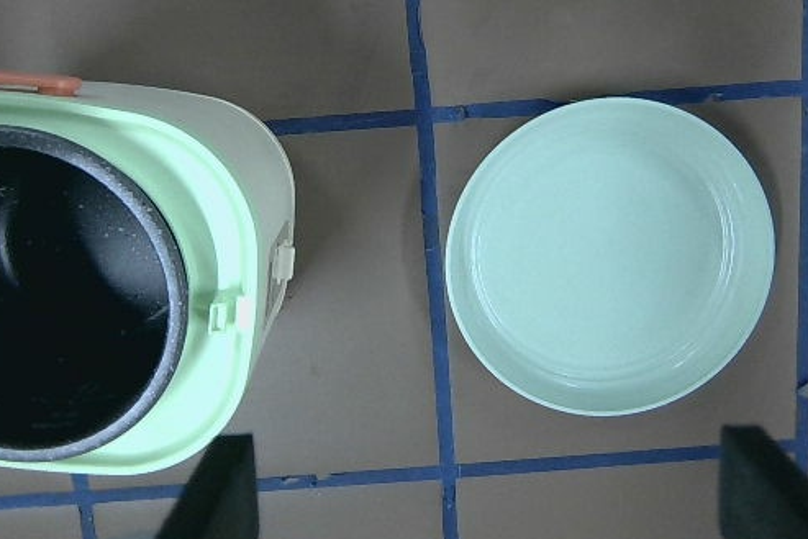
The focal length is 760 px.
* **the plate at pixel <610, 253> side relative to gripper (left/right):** right
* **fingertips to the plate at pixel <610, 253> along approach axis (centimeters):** 31.8
